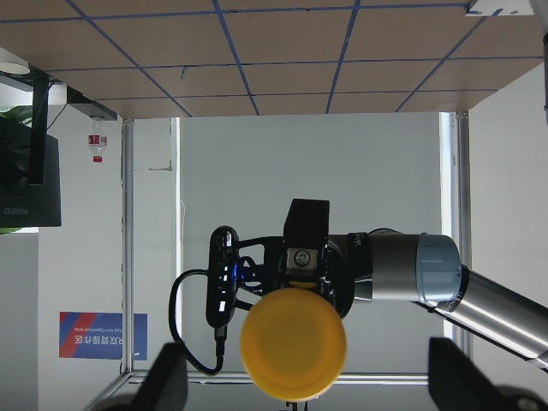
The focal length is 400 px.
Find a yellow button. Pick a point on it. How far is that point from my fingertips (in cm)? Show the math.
Where the fingertips would meet: pixel (305, 348), depth: about 16.0 cm
Yellow button: pixel (294, 338), depth: about 15.8 cm
Ahead = object depth - fingertip depth = 15.8 - 16.0 = -0.2 cm
Right of the fingertips: about -0.5 cm
Down from the fingertips: about -0.5 cm
Distance = sqrt(ahead^2 + right^2 + down^2) = sqrt((-0.2)^2 + (-0.5)^2 + (-0.5)^2) = 0.7 cm
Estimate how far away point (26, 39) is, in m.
0.789
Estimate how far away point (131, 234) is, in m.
1.388
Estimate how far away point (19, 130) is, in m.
1.197
